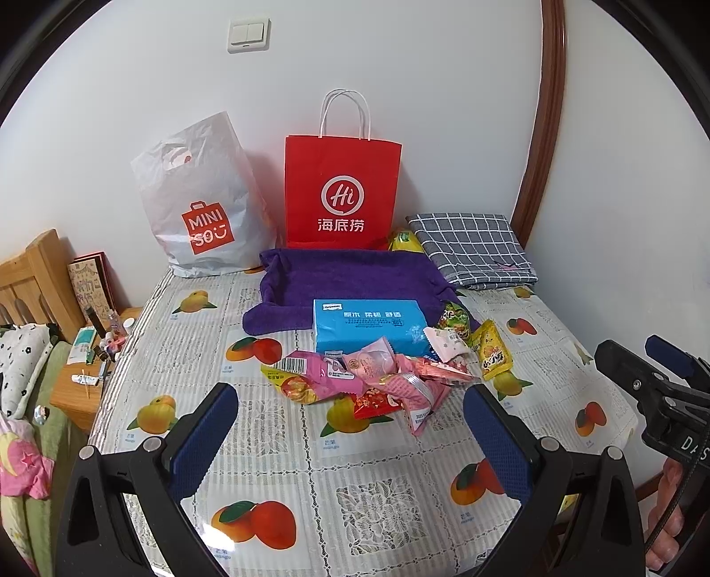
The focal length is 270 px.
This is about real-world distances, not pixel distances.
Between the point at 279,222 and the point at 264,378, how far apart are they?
1.361 ft

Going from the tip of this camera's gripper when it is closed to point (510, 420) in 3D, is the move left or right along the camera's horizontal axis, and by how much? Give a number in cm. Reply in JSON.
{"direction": "right", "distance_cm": 5.5}

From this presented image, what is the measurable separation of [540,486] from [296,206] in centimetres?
54.5

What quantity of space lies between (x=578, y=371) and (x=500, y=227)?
0.473 m

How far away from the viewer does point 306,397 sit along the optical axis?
0.290 m

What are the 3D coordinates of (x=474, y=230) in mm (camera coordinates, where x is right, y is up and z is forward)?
(336, 209, 660)

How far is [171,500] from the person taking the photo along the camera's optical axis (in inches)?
1.67

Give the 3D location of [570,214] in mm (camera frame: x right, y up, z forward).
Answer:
(614, 261, 538)

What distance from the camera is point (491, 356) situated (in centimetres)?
36.1

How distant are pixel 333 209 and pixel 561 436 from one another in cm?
56.6

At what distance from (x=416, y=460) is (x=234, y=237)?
472mm

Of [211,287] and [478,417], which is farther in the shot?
[211,287]

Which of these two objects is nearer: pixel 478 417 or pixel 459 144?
pixel 478 417

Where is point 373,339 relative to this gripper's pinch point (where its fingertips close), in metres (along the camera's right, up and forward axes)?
(0.030, -0.004, 0.206)

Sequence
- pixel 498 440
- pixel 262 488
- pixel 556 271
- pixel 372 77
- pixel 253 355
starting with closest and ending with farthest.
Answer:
pixel 498 440 → pixel 262 488 → pixel 253 355 → pixel 372 77 → pixel 556 271

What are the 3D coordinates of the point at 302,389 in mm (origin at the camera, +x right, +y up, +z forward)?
(-50, -88, 283)

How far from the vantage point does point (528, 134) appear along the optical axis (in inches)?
21.72

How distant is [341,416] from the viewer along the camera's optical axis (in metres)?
0.301

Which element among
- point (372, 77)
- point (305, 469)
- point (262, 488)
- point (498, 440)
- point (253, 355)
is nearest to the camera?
point (498, 440)

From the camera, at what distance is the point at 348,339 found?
13.10 inches

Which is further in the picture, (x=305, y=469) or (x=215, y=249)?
(x=215, y=249)

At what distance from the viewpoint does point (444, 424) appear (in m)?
0.297

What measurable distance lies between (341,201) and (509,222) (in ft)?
1.902

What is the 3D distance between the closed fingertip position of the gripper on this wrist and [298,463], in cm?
18.1

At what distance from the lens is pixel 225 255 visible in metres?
0.492

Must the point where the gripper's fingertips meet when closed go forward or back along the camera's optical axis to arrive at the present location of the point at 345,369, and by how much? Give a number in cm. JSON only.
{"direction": "forward", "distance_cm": 16.8}

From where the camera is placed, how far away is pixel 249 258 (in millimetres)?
524
